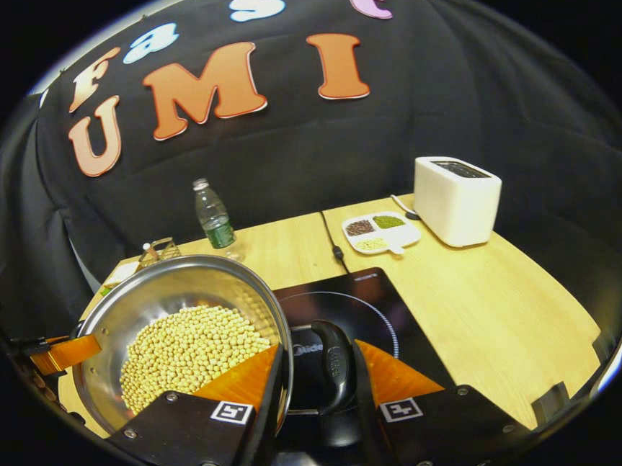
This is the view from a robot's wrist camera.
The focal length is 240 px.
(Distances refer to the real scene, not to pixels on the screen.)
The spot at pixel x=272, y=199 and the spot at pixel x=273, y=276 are 342 mm apart.
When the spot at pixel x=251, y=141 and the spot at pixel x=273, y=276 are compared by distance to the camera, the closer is the spot at pixel x=273, y=276.
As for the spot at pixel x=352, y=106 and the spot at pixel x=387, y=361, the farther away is the spot at pixel x=352, y=106.
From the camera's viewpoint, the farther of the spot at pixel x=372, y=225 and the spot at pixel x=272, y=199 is the spot at pixel x=272, y=199.
